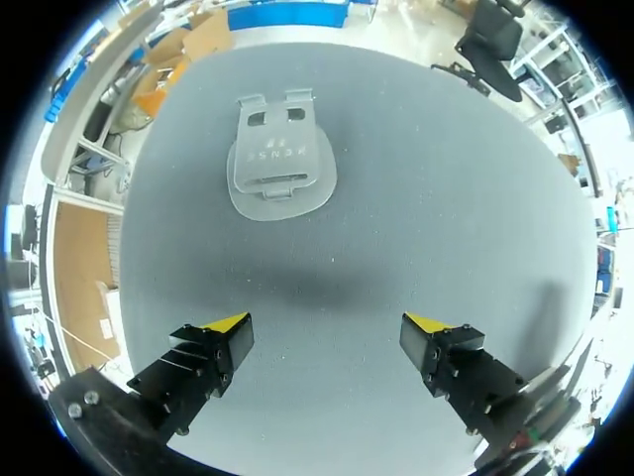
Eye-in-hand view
the spot at pixel (402,144) depth estimate (m) ... 0.161
depth of the spot at pixel (236,389) (m) ... 0.139
the spot at pixel (326,197) camera distance (m) ... 0.153
viewer distance to the spot at pixel (317,89) (m) ... 0.158
the spot at pixel (399,116) distance from lens (m) ... 0.163
3D dist the spot at pixel (467,295) to the spot at pixel (399,116) (m) ... 0.180
